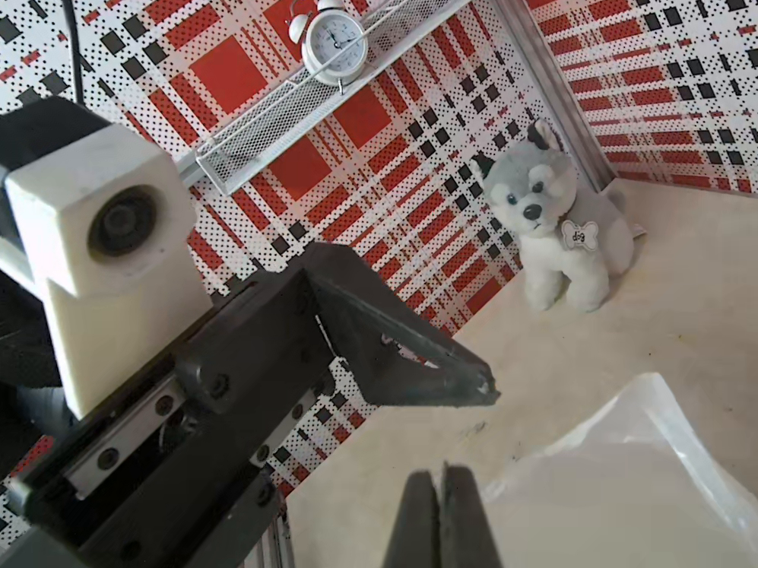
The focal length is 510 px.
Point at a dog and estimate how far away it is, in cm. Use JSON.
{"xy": [569, 226], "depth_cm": 63.9}
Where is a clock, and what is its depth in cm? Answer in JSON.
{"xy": [331, 33], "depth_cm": 63.3}
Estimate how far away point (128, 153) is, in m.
0.13
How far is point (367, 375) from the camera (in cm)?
21.8
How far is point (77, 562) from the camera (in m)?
0.13
